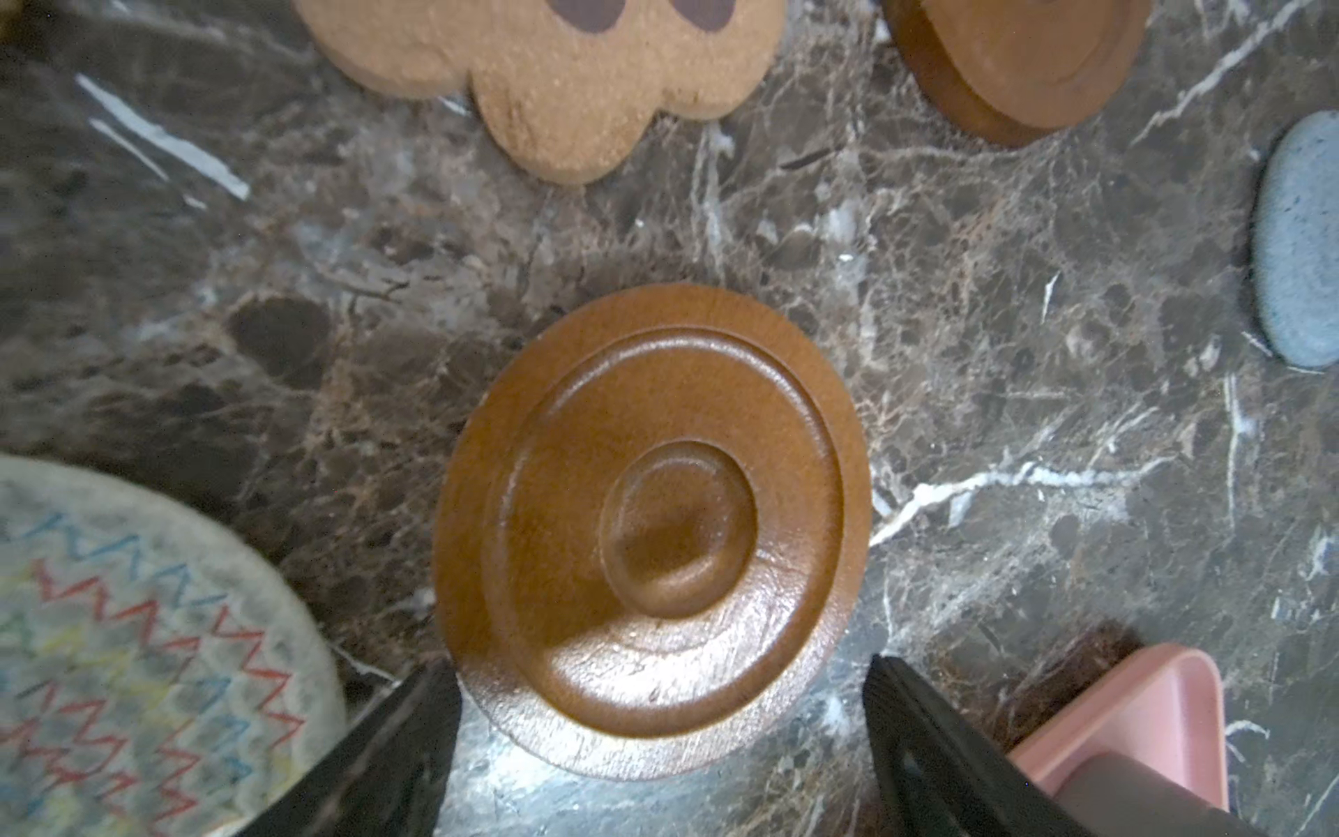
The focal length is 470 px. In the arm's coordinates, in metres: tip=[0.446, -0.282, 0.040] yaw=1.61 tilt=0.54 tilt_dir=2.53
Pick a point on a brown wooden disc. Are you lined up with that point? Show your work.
Brown wooden disc: at (653, 538)
Going straight down, the gripper lands at: (634, 647)
Error right in the picture ≈ 0.005 m
Error up in the picture ≈ 0.024 m
Picture right, in the arm's axes = (cos(yaw), sin(yaw)) = (cos(1.61), sin(1.61)) = (-0.039, 0.999)
Picture up, in the arm's axes = (-sin(yaw), cos(yaw)) = (-0.999, -0.039)
Move = error right × picture right + error up × picture up = 0.005 × (-0.039, 0.999) + 0.024 × (-0.999, -0.039) = (-0.024, 0.004) m
Target = tip + move = (0.446, -0.282) + (-0.024, 0.004) = (0.422, -0.278) m
Length of the move = √((-0.024)² + 0.004²) = 0.024 m
Lined up (within 0.02 m)? 0.024 ≥ 0.02, so no
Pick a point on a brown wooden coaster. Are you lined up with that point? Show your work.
Brown wooden coaster: at (569, 68)
Going straight down, the gripper lands at: (634, 647)
Error right in the picture ≈ -0.014 m
Error up in the picture ≈ 0.120 m
Picture right, in the arm's axes = (cos(yaw), sin(yaw)) = (cos(1.61), sin(1.61)) = (-0.039, 0.999)
Picture up, in the arm's axes = (-sin(yaw), cos(yaw)) = (-0.999, -0.039)
Move = error right × picture right + error up × picture up = -0.014 × (-0.039, 0.999) + 0.120 × (-0.999, -0.039) = (-0.119, -0.019) m
Target = tip + move = (0.446, -0.282) + (-0.119, -0.019) = (0.327, -0.301) m
Length of the move = √((-0.119)² + (-0.019)²) = 0.121 m
Lined up (within 0.02 m)? 0.121 ≥ 0.02, so no
